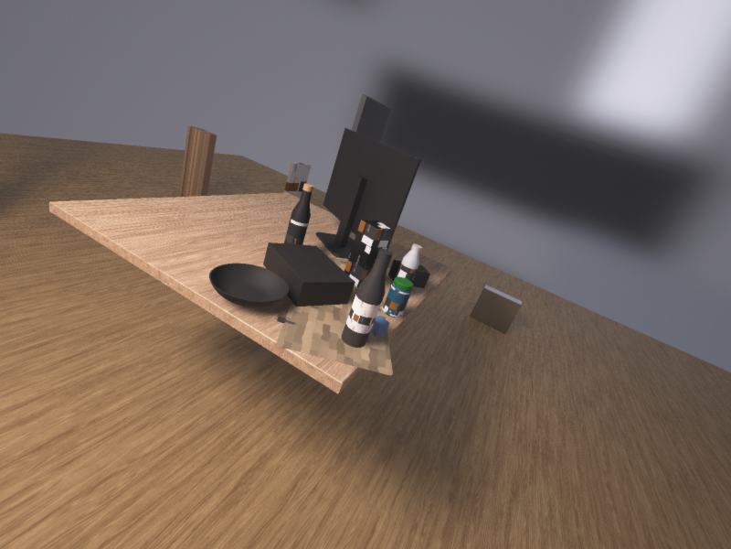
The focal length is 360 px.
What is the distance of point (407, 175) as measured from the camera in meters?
1.110

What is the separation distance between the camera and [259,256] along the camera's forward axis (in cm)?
110.0

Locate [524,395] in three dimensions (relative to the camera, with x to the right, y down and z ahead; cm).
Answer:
(105.7, 80.3, 240.8)

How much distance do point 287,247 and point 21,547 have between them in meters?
1.043

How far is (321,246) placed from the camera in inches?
53.28

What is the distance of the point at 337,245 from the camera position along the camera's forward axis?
139.1 centimetres

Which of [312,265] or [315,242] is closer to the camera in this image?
[312,265]

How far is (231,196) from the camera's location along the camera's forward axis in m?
1.553

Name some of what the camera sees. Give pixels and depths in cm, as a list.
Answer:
- monitor (368,190): 129.1 cm
- box (309,274): 92.7 cm
- bottle (300,218): 113.9 cm

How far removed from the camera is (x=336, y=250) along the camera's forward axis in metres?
1.342

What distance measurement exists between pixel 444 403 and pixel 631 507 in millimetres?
1002

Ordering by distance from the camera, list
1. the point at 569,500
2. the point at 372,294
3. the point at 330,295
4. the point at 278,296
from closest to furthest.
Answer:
the point at 372,294, the point at 278,296, the point at 330,295, the point at 569,500

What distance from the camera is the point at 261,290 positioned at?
915 millimetres

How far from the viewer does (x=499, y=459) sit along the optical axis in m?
1.799

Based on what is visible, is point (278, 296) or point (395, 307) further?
point (395, 307)

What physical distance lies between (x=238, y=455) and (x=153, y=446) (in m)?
0.294

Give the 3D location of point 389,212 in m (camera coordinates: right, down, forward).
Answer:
(0.078, -0.200, 1.176)

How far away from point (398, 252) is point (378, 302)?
2.716ft
